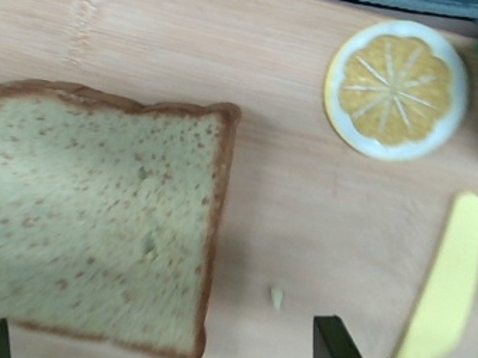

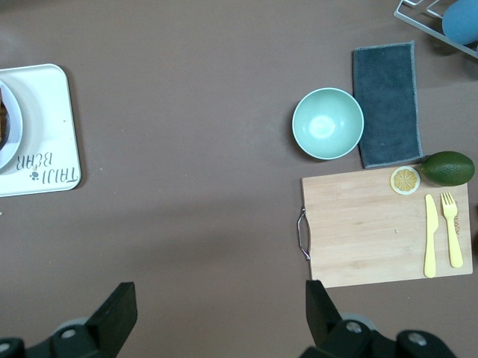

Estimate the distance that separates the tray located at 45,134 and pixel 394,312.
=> 83.2 cm.
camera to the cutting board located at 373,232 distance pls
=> 59.4 cm.
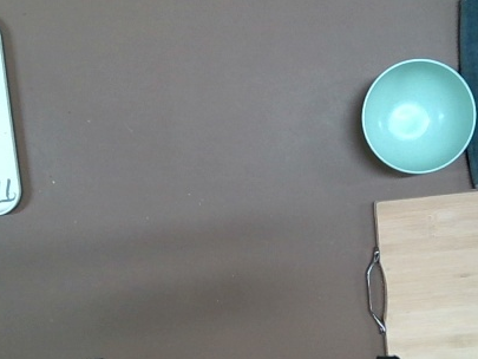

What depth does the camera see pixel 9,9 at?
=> 62.2 cm.
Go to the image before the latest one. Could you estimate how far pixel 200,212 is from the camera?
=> 61.2 cm.
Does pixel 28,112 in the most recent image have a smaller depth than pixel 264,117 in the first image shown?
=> No.
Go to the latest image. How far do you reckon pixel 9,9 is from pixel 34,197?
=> 24.8 cm.
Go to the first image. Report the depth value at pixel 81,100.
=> 22.3 cm.
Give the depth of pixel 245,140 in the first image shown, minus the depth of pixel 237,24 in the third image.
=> -35.0 cm.
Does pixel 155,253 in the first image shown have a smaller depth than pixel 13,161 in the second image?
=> Yes.
